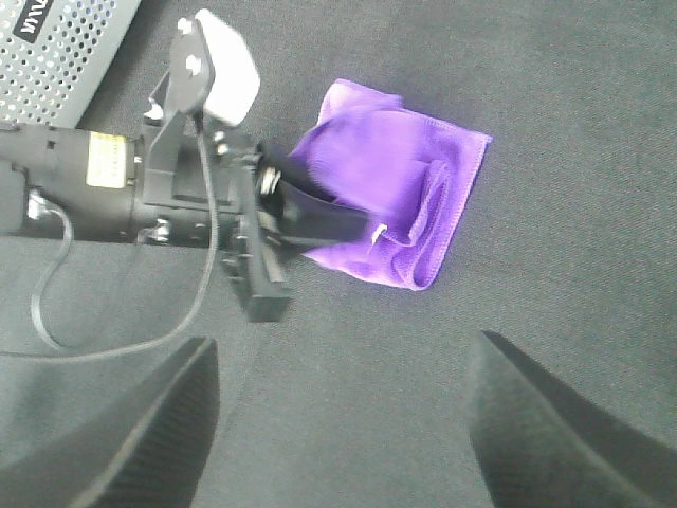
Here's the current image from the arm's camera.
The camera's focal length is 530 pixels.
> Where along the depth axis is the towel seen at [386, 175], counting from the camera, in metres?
Depth: 0.404 metres.
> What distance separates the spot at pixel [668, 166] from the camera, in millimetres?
The camera is 370 millimetres from the spot at pixel [668, 166].
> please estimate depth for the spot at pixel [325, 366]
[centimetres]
Maybe 41.9 centimetres.
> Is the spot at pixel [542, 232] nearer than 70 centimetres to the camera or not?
Yes.
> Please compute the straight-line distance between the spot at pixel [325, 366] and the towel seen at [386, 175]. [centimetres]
Approximately 15.8 centimetres.
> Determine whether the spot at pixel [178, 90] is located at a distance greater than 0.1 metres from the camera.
Yes.
